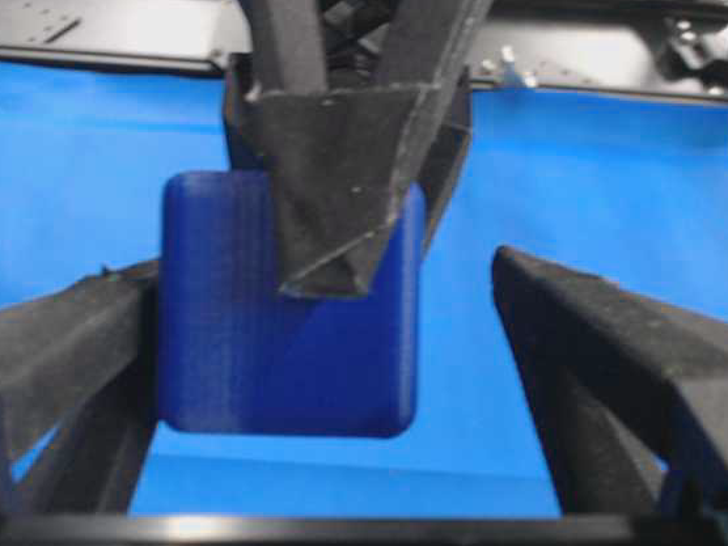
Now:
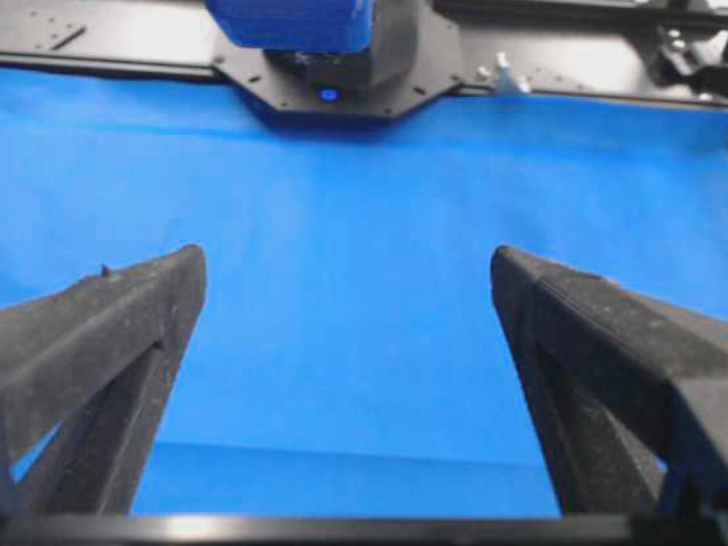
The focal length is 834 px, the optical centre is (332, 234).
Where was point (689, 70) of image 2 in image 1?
[698, 63]
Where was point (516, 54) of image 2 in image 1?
[521, 47]
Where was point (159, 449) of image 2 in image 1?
[156, 460]
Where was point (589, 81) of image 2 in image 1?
[596, 75]
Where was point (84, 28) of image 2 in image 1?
[79, 20]
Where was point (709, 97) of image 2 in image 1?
[719, 92]
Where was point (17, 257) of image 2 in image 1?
[8, 258]
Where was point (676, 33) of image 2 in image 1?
[685, 25]
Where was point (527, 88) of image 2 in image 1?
[532, 82]
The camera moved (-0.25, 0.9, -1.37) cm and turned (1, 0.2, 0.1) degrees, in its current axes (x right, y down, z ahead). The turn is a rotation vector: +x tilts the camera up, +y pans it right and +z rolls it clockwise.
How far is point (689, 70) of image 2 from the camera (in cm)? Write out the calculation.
In image 1: (698, 63)
Lens distortion: small
Without the rotation = (698, 63) rotated by (-1, -0.2, -0.1) degrees = (693, 78)
Shift in y = 78 - 70 = 8 px, too small to triangulate
Estimated depth ≈ 69.5 cm
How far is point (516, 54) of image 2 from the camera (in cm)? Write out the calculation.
In image 1: (521, 47)
Lens distortion: small
Without the rotation = (521, 47) rotated by (-1, -0.2, -0.1) degrees = (517, 62)
Shift in y = 62 - 54 = 8 px, too small to triangulate
Estimated depth ≈ 70.3 cm
